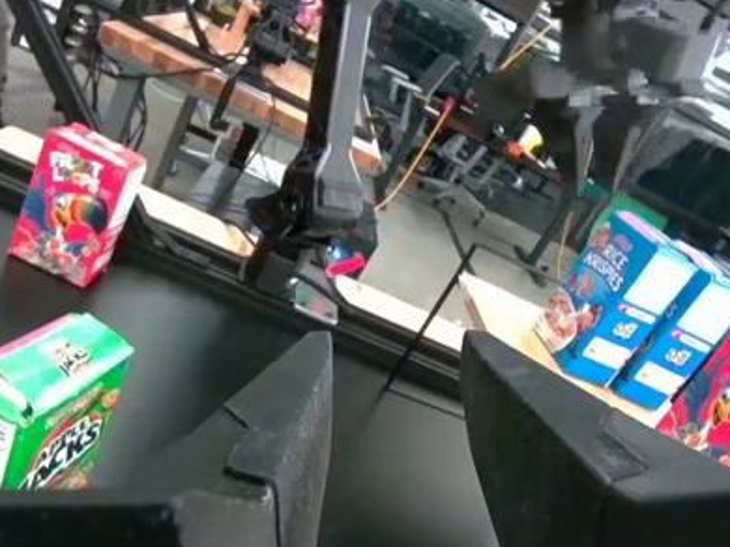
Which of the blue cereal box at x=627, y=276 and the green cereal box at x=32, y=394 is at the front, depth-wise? Closer: the green cereal box
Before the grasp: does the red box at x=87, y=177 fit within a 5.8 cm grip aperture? no
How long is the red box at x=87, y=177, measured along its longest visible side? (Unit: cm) I make the red box at x=87, y=177 about 12.6 cm.
